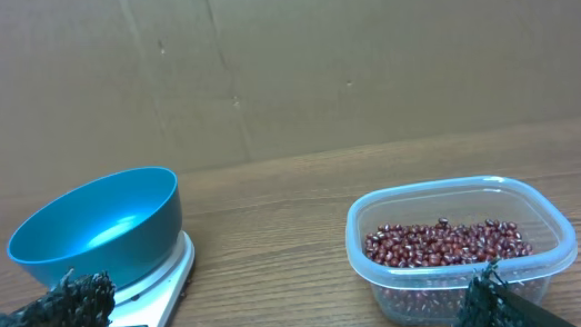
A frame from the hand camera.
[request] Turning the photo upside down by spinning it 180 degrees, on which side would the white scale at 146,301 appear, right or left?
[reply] right
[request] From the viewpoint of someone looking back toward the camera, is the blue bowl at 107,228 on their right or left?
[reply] right
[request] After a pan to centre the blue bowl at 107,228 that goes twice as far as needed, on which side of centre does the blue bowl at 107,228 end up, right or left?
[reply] right
